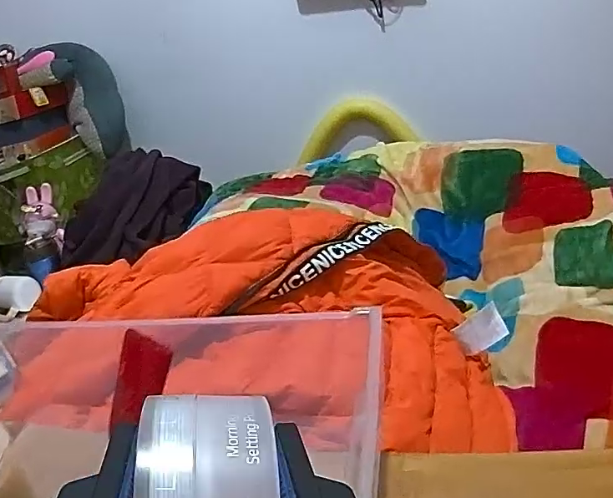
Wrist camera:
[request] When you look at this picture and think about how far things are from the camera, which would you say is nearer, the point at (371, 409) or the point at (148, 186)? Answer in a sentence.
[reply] Comparing the point at (371, 409) and the point at (148, 186), the smaller distance from the camera belongs to the point at (371, 409).
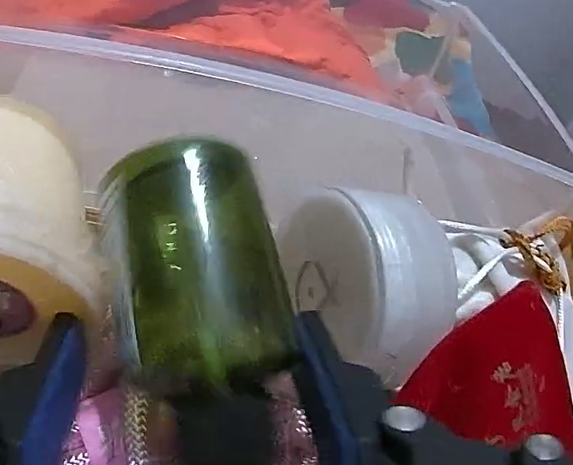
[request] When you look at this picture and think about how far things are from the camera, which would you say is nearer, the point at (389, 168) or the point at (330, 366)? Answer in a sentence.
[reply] Comparing the point at (389, 168) and the point at (330, 366), the smaller distance from the camera belongs to the point at (330, 366).
